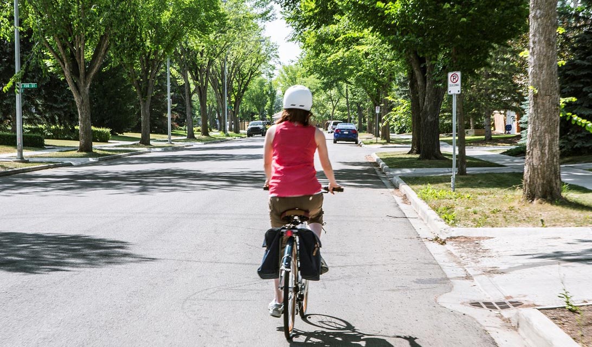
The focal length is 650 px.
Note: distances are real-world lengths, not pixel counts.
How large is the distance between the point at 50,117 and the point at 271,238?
4443 centimetres

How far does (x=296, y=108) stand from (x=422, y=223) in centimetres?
620

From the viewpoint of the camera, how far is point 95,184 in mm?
17125

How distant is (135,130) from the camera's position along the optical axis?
231ft

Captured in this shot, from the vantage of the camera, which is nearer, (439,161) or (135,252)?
(135,252)

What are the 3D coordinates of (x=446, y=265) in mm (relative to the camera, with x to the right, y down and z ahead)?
(1728, 1052, 7492)

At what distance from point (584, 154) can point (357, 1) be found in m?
10.4

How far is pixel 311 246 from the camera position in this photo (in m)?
4.87

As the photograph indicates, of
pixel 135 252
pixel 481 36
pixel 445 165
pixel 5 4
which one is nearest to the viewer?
pixel 135 252

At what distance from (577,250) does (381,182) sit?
10048mm

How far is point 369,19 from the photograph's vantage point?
19.6 metres

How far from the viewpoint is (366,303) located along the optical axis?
580 cm

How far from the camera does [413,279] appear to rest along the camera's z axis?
22.2 feet

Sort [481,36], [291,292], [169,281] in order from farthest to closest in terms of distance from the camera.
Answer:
[481,36] > [169,281] > [291,292]

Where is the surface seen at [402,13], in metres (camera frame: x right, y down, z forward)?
(2.84, -4.25, 17.42)

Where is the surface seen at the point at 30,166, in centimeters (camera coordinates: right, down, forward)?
(-931, -26, 2292)

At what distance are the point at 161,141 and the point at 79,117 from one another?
20.3 m

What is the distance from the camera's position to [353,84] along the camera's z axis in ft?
160

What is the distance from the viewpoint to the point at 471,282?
6.68 metres

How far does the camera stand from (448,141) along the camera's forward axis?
44875mm

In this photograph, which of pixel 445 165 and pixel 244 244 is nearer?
pixel 244 244

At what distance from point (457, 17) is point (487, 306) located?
1165 centimetres

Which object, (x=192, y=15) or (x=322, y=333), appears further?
(x=192, y=15)
